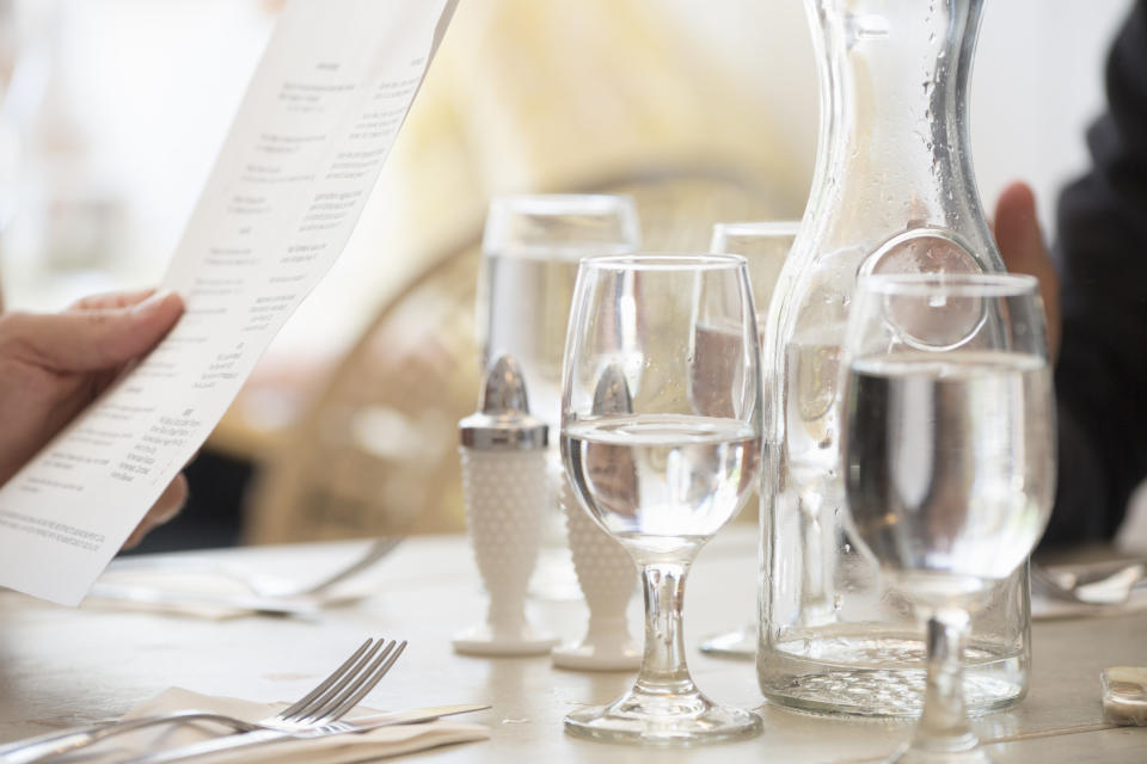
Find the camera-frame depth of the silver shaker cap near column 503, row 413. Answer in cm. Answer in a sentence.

Looking through the camera, the silver shaker cap near column 503, row 413 is about 93.1 cm away.

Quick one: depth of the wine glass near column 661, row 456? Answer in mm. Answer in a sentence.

The camera sees the wine glass near column 661, row 456 at a depth of 749 mm.

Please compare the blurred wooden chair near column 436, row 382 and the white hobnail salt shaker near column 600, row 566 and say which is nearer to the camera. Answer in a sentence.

Between the blurred wooden chair near column 436, row 382 and the white hobnail salt shaker near column 600, row 566, the one closer to the camera is the white hobnail salt shaker.

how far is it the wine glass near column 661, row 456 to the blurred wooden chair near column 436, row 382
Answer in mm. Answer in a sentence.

From the wine glass near column 661, row 456 to the blurred wooden chair near column 436, row 382 it is 876 mm.

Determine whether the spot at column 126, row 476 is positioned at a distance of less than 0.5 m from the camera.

no

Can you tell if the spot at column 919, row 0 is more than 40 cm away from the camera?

yes

